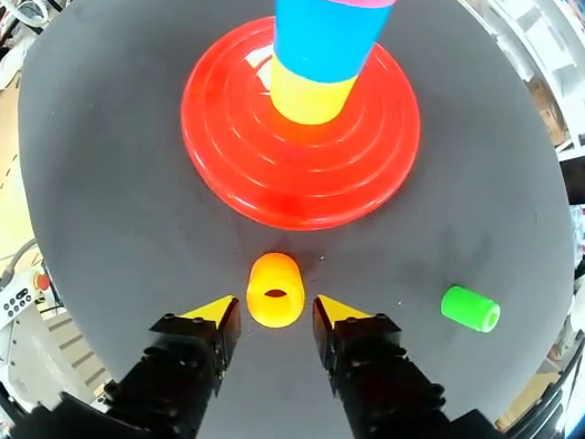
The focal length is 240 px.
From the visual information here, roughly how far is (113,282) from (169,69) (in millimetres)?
183

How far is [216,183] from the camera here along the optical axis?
131mm

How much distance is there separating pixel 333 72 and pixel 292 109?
4.2cm

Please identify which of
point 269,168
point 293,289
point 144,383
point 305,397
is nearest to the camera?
point 144,383

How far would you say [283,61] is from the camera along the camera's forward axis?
8.5 cm

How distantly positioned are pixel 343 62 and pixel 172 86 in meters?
0.144

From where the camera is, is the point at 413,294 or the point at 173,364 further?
the point at 413,294

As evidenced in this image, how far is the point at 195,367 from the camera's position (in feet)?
0.198

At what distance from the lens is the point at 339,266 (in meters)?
0.158

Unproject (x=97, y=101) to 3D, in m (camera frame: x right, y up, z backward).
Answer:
(-0.182, 0.110, -0.142)

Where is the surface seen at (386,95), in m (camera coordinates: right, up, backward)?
(0.065, 0.085, -0.136)

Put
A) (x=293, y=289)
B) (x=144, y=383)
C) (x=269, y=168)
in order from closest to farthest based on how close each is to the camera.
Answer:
(x=144, y=383)
(x=293, y=289)
(x=269, y=168)

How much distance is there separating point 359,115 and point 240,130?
0.075m

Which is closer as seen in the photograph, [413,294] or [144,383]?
[144,383]

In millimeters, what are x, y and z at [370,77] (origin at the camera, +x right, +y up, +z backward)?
(55, 98, -135)

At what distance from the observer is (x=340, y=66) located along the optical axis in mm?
78

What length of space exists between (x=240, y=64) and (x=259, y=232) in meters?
0.115

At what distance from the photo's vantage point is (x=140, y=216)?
0.485 feet

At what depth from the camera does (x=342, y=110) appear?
5.27 inches

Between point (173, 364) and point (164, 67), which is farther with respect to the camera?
point (164, 67)

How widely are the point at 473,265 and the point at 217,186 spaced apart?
223 millimetres

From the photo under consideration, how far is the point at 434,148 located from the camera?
0.164 metres

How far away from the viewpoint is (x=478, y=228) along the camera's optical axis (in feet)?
0.551
